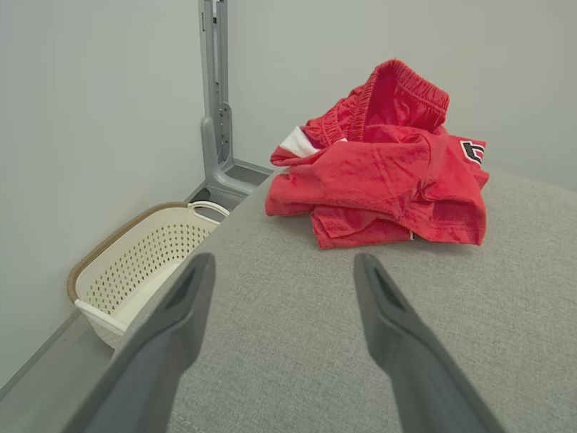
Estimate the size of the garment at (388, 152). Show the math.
Real size ≈ 22.4 cm
Edge pixels: (271, 156), (485, 150)
Size in the image = √((485 - 271)² + (156 - 150)²) = 214 px
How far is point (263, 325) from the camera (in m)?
0.272
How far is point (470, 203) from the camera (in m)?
0.304
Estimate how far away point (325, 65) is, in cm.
77.6
